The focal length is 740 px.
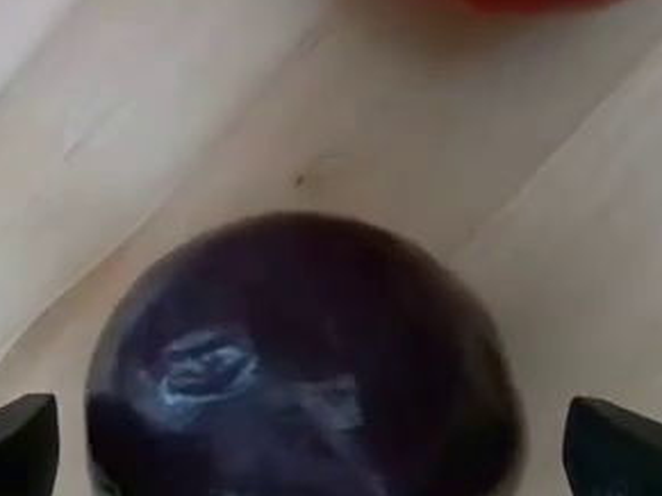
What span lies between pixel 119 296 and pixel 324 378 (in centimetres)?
6.5

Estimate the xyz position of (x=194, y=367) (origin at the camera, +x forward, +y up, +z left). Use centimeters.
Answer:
(8.8, -1.5, 1.7)

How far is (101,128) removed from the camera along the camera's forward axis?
0.435 feet

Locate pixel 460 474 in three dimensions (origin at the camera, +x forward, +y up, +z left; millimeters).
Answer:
(91, -28, -16)

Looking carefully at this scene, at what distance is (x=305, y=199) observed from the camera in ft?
0.45

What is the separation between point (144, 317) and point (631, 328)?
0.10 m

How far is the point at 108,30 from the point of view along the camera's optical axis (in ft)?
0.43

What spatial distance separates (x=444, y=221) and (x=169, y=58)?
59mm

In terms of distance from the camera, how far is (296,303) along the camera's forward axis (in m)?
0.09

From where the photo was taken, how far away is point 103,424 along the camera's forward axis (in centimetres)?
9.3

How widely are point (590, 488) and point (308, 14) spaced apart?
0.292 ft

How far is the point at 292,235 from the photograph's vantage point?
96 millimetres

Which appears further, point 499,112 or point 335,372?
point 499,112

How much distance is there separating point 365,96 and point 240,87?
0.02 metres

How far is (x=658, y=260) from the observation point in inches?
5.75

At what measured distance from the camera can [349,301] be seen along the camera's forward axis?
9.1 centimetres

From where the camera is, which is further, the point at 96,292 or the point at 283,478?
the point at 96,292

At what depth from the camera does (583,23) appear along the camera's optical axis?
0.451ft

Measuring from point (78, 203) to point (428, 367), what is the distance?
3.03 inches

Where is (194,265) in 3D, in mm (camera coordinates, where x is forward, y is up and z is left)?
(95, -2, 18)

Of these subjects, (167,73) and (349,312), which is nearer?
(349,312)
